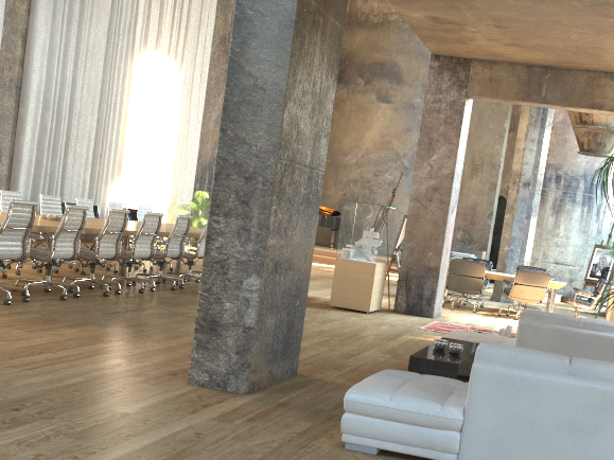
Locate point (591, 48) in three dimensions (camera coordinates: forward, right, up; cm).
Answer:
(1170, 358, 229)

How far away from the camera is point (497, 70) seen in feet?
44.5

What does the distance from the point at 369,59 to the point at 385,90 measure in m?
1.04

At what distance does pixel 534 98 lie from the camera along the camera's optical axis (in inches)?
528

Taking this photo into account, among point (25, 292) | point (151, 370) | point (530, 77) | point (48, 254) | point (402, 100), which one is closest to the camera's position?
point (151, 370)

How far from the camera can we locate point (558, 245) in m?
26.2

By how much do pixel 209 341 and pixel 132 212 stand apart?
48.1 ft

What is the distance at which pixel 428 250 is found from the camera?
45.3 ft

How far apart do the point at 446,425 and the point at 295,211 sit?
237cm

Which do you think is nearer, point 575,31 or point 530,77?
point 575,31

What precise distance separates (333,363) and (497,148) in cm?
1306

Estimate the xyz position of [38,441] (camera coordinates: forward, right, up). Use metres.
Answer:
(4.67, -1.32, -1.05)

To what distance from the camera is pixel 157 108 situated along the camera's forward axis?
23.0 metres

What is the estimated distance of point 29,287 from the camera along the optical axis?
35.9 ft

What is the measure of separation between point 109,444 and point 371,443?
1.43 meters

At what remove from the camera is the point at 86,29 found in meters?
19.7

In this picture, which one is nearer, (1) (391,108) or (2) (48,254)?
(2) (48,254)

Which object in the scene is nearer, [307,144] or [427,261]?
[307,144]

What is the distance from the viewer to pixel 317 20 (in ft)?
22.3

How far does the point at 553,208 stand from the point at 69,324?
20.0 metres

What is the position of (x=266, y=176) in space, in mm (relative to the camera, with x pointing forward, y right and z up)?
(6419, -266, 356)

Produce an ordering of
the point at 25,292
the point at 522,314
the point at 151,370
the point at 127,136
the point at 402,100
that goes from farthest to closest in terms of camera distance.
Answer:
the point at 402,100 > the point at 127,136 > the point at 25,292 > the point at 522,314 > the point at 151,370

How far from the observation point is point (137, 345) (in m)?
7.94
